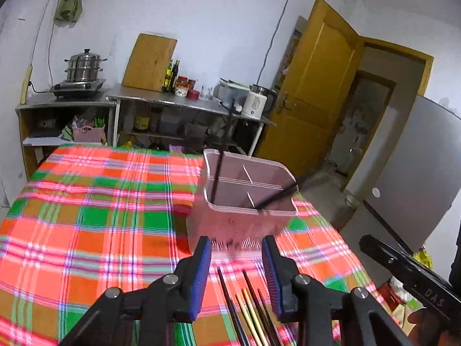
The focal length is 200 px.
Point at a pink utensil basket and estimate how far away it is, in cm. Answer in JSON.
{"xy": [235, 228], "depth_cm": 27.4}
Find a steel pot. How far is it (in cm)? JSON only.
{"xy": [85, 69], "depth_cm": 77.4}
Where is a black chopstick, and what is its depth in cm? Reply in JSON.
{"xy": [239, 327], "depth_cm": 21.6}
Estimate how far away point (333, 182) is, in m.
3.098
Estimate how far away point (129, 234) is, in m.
0.273
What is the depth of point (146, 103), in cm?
126.0
